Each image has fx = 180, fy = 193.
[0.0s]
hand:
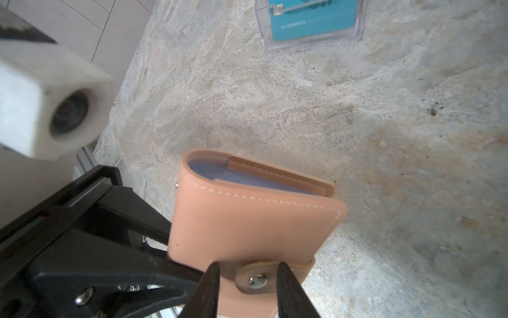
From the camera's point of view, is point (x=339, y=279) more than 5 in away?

Yes.

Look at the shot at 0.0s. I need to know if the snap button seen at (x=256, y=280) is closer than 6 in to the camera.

Yes.

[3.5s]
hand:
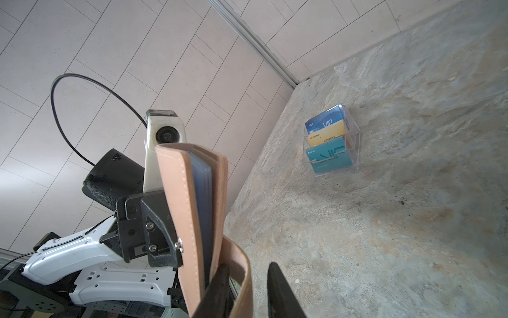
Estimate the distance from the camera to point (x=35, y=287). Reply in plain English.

The estimated depth of point (x=35, y=287) from the camera is 12 in.

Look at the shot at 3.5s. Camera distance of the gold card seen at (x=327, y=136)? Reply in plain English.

The gold card seen at (x=327, y=136) appears at a camera distance of 15 in.

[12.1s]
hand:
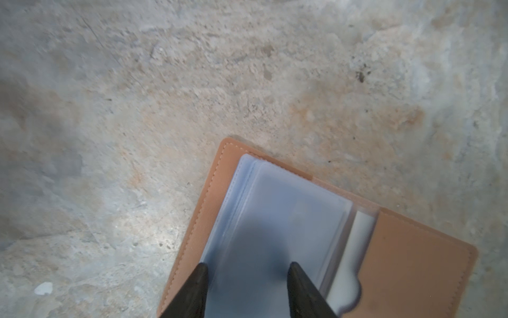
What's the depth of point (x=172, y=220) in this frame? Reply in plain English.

Point (x=172, y=220) is at a depth of 4 in.

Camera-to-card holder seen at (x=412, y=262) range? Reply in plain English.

The depth of the card holder seen at (x=412, y=262) is 4 in.

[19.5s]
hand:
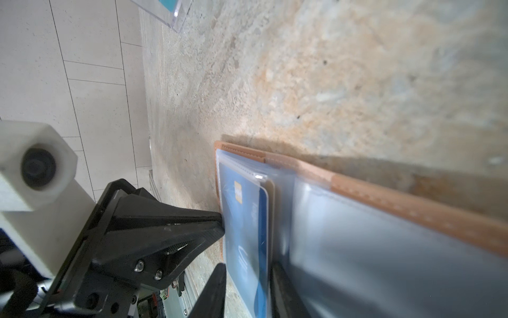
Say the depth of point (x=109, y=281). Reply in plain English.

Point (x=109, y=281) lies at roughly 5 in from the camera.

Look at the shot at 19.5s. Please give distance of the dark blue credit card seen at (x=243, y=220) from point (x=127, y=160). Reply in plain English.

As the crow flies, the dark blue credit card seen at (x=243, y=220) to point (x=127, y=160) is 24 in.

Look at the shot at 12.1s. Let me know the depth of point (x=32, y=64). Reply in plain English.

The depth of point (x=32, y=64) is 4 in.

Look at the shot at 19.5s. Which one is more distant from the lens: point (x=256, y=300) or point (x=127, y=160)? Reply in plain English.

Between point (x=256, y=300) and point (x=127, y=160), the greater distance from the camera belongs to point (x=127, y=160).

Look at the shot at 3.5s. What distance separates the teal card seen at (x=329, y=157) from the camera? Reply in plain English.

Measured from the camera, the teal card seen at (x=329, y=157) is 14 in away.

